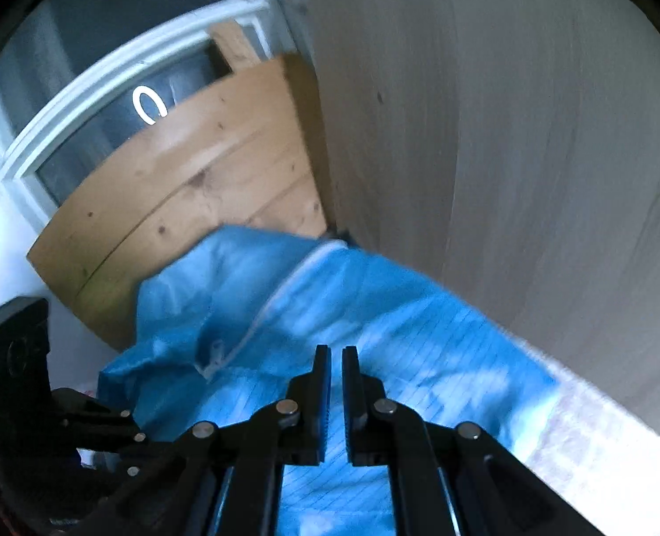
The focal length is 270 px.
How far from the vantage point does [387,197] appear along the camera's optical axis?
0.32 meters

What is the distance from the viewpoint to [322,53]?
0.820 ft

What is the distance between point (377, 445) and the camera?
0.233 feet

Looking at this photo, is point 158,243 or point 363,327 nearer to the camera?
point 363,327

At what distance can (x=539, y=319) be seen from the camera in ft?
0.73

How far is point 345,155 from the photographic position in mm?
331

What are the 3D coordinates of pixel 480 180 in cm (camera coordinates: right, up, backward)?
(13.5, 8.1, -20.9)

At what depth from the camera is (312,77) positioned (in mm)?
308

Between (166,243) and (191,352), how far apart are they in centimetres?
17.7

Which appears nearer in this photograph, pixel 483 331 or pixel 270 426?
pixel 270 426

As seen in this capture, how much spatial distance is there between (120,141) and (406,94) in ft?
1.15

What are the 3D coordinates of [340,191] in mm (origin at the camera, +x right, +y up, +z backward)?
(15, 113, -390)

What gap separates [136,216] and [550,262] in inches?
16.85

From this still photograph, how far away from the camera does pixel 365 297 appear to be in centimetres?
17.2

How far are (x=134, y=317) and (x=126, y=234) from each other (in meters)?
0.11

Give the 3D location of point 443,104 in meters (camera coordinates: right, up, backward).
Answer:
(0.098, 0.145, -0.192)

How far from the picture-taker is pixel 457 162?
218 millimetres

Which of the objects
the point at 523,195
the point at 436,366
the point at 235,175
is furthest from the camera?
the point at 235,175

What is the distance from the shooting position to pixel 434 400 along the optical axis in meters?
0.12

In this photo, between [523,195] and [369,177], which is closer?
[523,195]

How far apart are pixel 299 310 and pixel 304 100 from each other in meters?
0.29

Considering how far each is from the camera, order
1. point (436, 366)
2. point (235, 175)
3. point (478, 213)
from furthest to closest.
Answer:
point (235, 175), point (478, 213), point (436, 366)

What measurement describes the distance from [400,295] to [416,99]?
0.18 metres
